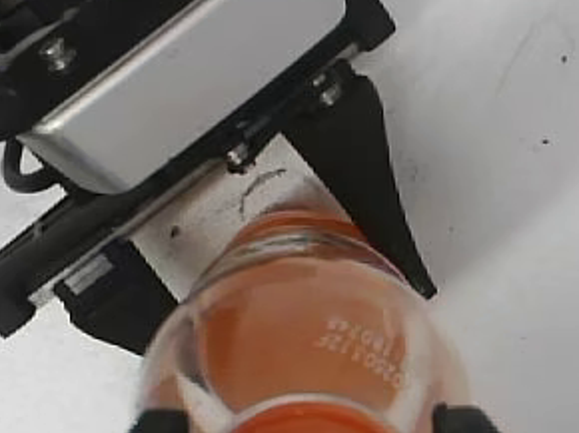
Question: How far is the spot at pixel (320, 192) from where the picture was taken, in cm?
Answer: 33.8

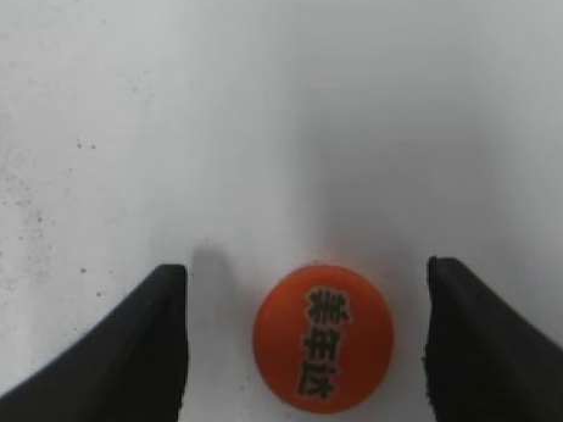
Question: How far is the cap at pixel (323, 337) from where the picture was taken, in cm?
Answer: 11.7

